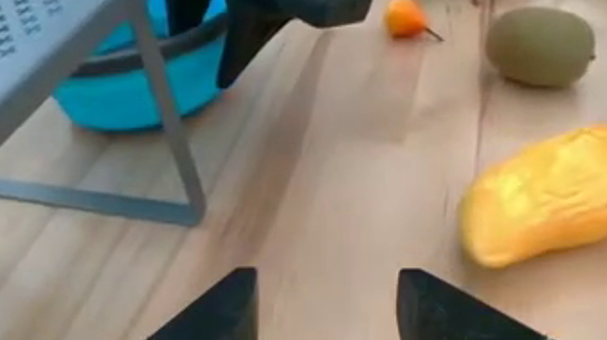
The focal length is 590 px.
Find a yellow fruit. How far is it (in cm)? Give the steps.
Position in the image: (559, 198)
Opposite edges: (546, 142), (581, 246)
Apparent size = sqrt((581 - 546)^2 + (246 - 142)^2) = 110 px
Actual size: about 5.5 cm
Depth = focal length * actual size / apparent size = 590 * 5.5 / 110 = 29.5 cm
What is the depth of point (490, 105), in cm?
40.9
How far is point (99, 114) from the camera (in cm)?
41.3
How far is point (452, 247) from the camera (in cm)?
32.2
